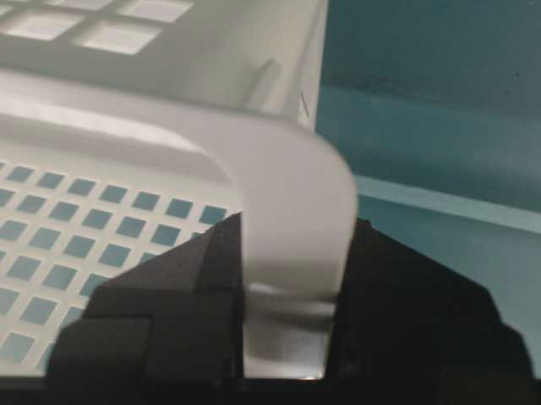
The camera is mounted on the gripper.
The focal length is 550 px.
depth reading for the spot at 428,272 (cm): 10.9
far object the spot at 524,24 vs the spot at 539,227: spot at 539,227
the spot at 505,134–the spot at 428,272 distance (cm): 19.2
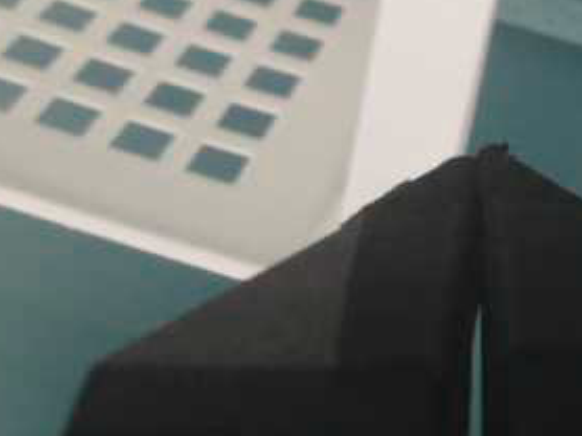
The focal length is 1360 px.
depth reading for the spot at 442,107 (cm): 21.6
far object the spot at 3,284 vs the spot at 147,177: spot at 3,284
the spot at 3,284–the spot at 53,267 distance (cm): 2.1
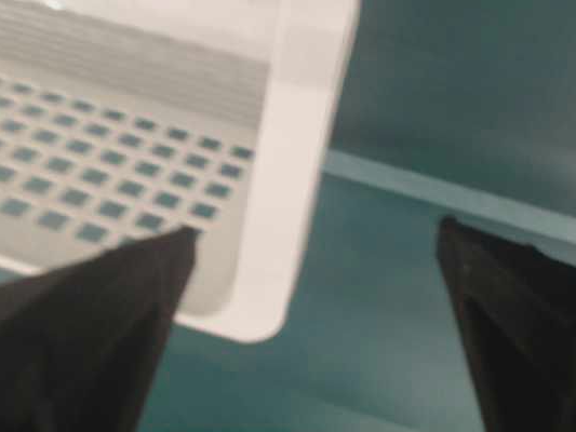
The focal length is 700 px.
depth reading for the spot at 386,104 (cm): 30.8
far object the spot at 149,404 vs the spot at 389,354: spot at 149,404
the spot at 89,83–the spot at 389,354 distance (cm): 20.7
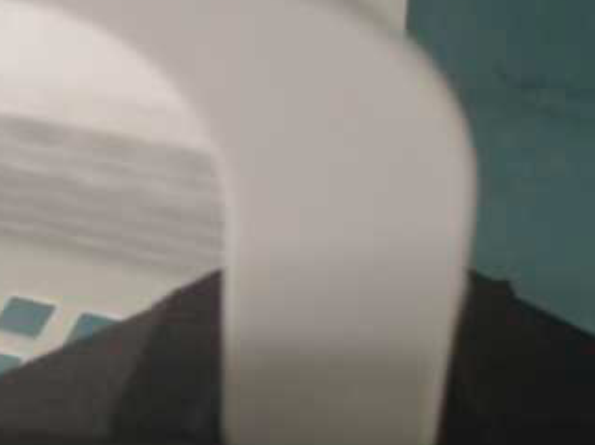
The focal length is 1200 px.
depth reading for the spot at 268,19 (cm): 8.9
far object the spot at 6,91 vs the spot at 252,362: spot at 6,91
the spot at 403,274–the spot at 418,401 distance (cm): 1.3
